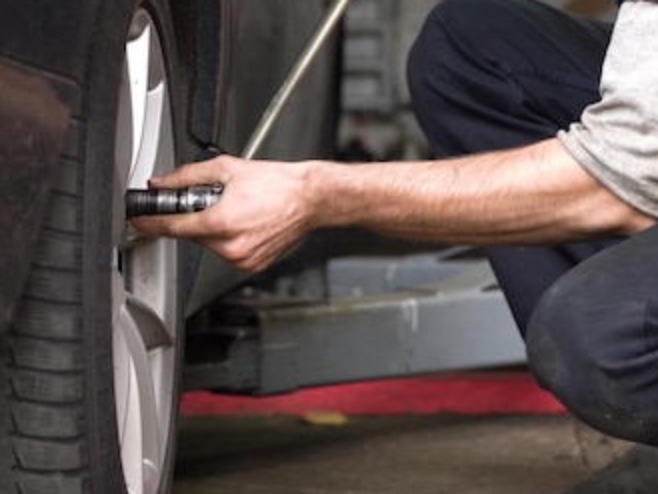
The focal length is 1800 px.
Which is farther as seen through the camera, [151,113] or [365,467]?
[365,467]

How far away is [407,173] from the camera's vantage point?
2.01 metres

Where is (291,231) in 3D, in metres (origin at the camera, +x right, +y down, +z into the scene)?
(-0.04, -0.02, 1.96)

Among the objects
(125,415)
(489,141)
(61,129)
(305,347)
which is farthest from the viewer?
(305,347)

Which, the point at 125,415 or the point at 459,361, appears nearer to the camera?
the point at 125,415

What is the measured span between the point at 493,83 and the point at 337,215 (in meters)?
0.57

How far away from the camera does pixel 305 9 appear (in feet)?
9.42

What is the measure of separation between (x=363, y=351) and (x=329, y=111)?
434 mm

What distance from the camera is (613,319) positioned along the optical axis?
197 cm

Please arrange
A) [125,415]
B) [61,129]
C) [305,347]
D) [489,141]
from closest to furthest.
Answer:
[61,129] < [125,415] < [489,141] < [305,347]

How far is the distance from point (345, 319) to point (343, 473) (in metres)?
0.30

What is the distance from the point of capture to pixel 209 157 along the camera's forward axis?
7.05 ft

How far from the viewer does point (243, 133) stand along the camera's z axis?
7.74ft

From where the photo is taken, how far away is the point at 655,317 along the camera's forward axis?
6.40 ft

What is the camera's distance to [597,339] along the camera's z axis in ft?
6.51

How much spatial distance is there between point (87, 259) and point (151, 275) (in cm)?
40

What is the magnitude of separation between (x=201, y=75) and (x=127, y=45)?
14.9 inches

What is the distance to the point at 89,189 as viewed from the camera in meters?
1.65

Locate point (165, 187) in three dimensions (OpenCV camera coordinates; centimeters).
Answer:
(-17, -6, 193)

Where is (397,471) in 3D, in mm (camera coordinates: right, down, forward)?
(114, 377, 3030)

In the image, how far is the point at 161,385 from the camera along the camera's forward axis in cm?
211

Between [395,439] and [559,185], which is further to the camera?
[395,439]

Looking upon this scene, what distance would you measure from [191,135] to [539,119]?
1.83ft
